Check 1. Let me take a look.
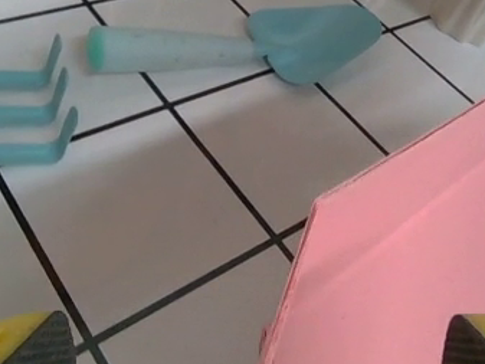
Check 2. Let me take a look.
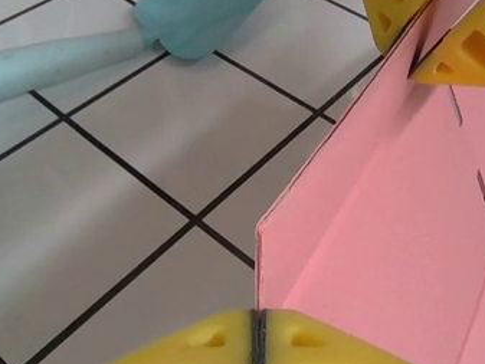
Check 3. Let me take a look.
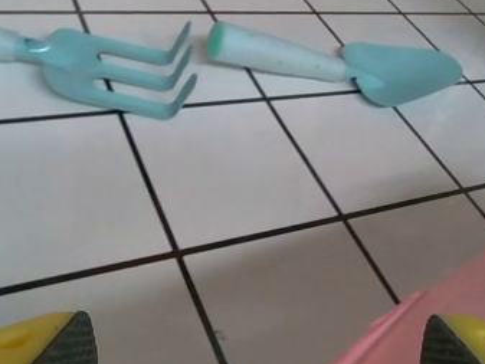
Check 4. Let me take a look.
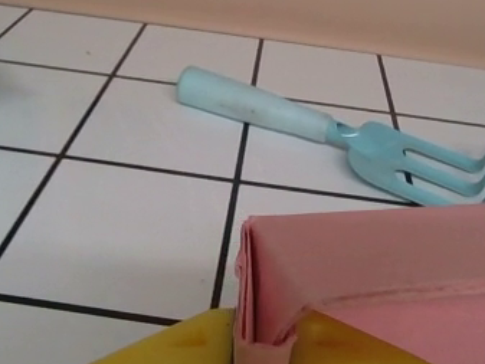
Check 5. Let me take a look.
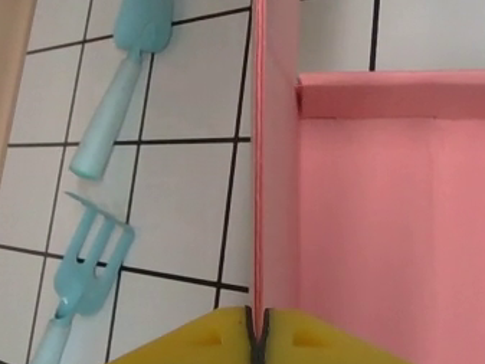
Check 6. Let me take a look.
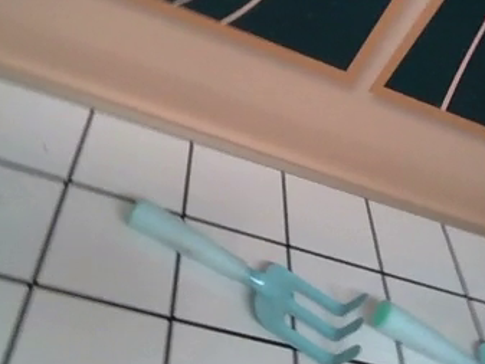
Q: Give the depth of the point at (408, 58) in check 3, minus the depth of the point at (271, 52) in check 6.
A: -10.7 centimetres
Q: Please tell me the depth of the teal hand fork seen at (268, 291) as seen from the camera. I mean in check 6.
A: 46.4 centimetres
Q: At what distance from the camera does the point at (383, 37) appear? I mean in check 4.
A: 49.9 centimetres
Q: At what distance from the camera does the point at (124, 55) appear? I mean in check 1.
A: 30.2 centimetres
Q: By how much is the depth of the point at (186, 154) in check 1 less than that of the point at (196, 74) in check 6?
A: 25.0 centimetres
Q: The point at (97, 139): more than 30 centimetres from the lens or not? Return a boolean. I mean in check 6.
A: true
